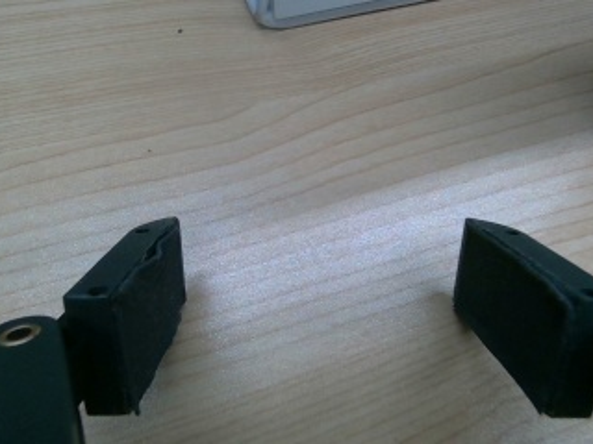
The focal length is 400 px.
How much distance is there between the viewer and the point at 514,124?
13.7cm

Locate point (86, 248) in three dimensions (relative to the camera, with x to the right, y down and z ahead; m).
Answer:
(-0.058, 0.007, 0.108)

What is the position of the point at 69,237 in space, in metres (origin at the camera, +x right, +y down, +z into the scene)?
(-0.064, 0.004, 0.110)

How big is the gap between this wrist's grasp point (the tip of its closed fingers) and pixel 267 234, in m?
0.014

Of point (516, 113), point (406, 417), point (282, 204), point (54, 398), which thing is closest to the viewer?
point (54, 398)

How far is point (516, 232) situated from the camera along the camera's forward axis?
0.085 m

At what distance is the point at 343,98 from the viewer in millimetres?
140

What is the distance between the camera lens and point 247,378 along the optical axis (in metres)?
0.095

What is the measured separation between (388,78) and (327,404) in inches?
4.37

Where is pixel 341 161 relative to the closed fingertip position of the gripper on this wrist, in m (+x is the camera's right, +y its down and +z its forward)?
(0.009, -0.025, 0.014)

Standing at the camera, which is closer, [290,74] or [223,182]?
[223,182]

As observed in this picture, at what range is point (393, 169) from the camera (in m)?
0.126

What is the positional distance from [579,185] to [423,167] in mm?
47

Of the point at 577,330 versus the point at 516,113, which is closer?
the point at 577,330

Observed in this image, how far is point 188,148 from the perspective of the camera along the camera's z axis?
0.416 ft

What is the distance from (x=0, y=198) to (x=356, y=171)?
10.7cm

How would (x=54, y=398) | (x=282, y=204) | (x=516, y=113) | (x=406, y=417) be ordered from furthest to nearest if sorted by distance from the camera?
(x=516, y=113) > (x=282, y=204) > (x=406, y=417) > (x=54, y=398)

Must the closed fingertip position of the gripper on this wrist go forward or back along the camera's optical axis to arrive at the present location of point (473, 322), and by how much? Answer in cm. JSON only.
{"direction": "back", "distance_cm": 1.9}

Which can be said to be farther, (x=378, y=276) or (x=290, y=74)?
(x=290, y=74)

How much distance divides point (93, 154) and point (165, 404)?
0.261 feet

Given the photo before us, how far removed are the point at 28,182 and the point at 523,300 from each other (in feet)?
0.435

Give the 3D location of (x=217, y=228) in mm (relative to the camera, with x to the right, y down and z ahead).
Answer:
(-22, 2, 113)

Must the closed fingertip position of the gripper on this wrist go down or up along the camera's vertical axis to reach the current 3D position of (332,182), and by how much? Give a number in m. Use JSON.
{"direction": "up", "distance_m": 0.019}

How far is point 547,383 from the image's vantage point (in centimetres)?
6.8

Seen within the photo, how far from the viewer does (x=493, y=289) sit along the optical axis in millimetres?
80

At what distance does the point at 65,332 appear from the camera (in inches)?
2.38

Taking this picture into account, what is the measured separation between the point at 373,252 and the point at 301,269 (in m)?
0.021
